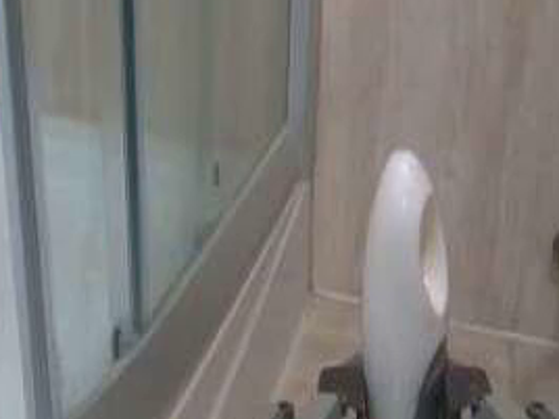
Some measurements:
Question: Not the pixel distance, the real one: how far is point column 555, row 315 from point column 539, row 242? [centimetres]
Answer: 6.8

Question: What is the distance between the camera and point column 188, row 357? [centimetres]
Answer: 56.6

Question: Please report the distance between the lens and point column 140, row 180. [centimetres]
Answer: 49.3

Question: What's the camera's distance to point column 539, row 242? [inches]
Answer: 29.3

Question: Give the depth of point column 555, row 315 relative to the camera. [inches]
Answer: 29.6

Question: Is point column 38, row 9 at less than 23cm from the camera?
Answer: no

